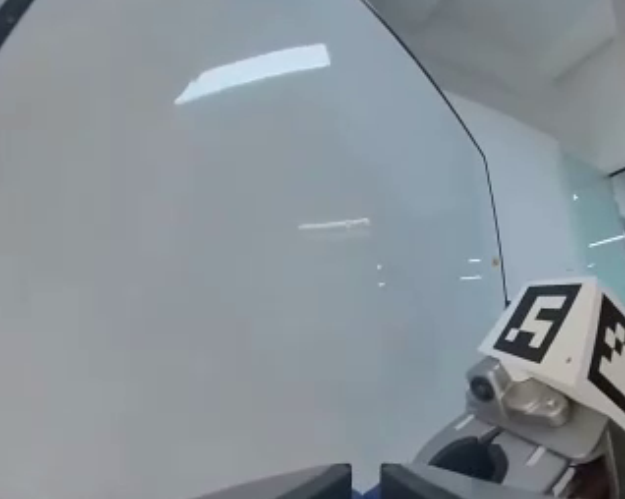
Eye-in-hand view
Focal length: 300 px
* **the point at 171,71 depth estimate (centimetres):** 24.0
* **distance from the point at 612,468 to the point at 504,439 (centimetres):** 6.1
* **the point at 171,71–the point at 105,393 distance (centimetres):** 25.0
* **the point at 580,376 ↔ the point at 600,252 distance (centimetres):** 260.8
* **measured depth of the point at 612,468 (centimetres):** 7.0
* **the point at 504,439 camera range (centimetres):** 11.8
